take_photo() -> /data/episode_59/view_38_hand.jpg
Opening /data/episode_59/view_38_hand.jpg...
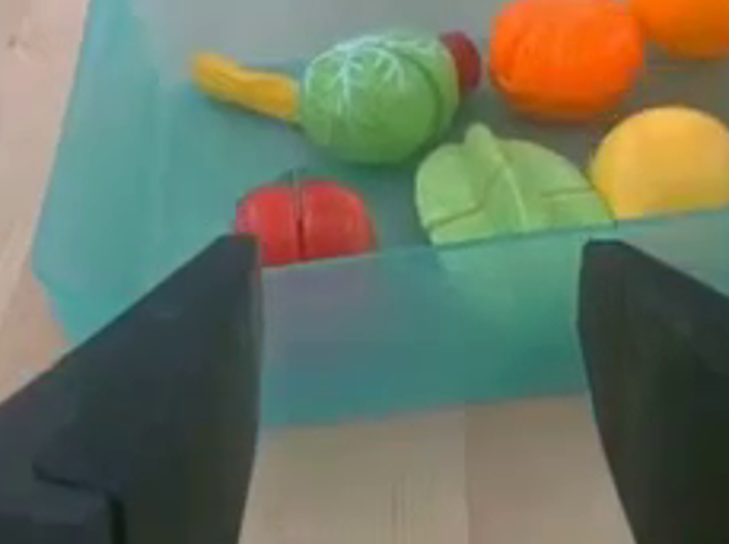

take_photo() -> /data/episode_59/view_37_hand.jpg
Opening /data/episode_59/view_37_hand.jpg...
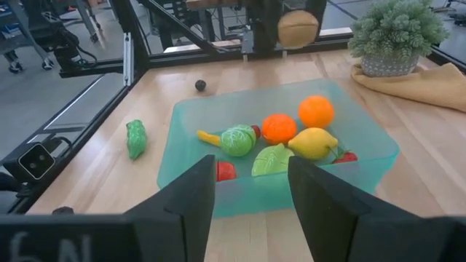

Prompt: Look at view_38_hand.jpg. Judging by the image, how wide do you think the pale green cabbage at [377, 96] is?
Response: Somewhere near 5.2 centimeters.

